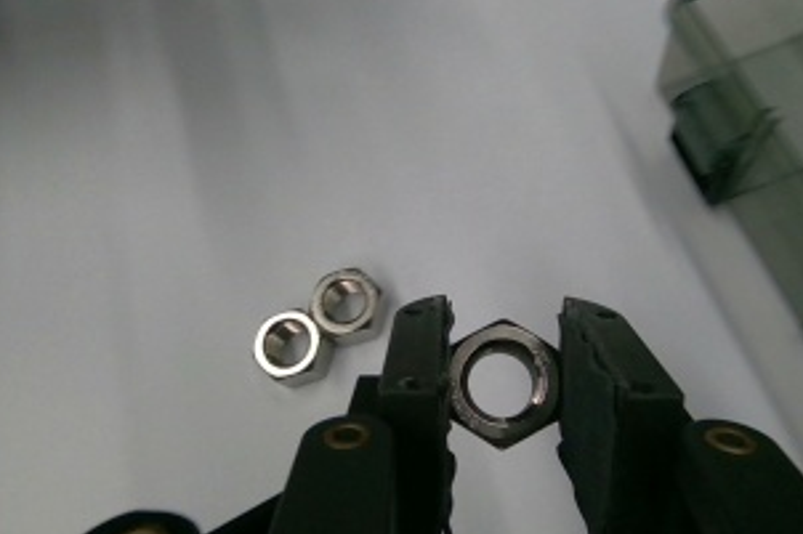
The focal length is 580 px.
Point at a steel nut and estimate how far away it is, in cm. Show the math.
Pixel: (291, 346)
Edges: (268, 319), (313, 378)
Size in the image = √((313 − 268)² + (378 − 319)²) = 74 px
Actual size ≈ 2.3 cm
Distance = focal length × actual size / size in the image = 580 × 2.3 / 74 = 18.0 cm
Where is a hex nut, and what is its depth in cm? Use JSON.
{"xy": [506, 338], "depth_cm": 9.8}
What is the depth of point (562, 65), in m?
0.21
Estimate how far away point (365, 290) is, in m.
0.17
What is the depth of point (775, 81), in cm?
19.1
